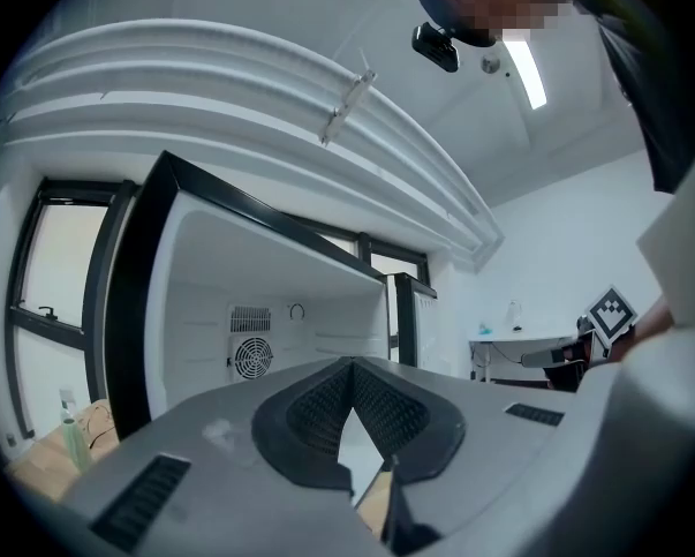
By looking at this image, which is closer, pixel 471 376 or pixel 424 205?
pixel 424 205

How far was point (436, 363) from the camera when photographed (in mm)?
574

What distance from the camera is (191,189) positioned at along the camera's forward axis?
0.077 meters

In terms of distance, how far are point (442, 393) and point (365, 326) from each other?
0.325m

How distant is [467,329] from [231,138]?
2583 mm

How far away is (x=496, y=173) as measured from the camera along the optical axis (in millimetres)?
1812

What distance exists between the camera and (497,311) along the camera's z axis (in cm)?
182.7

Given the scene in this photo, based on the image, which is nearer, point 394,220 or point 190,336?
point 190,336

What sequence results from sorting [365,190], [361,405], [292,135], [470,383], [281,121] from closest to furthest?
[470,383]
[361,405]
[281,121]
[292,135]
[365,190]

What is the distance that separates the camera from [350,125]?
66.5cm

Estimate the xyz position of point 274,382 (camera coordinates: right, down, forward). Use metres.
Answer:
(-0.036, 0.053, 0.077)

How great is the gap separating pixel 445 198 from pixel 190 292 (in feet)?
5.122

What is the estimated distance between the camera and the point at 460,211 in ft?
4.459

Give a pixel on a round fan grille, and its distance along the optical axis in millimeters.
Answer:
(252, 355), 293 millimeters

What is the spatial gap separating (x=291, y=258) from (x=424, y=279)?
6.159 feet

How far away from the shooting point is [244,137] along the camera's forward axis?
67.0 cm

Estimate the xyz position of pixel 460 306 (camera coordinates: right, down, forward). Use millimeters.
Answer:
(1201, 301, 1664)

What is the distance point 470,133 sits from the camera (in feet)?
4.530
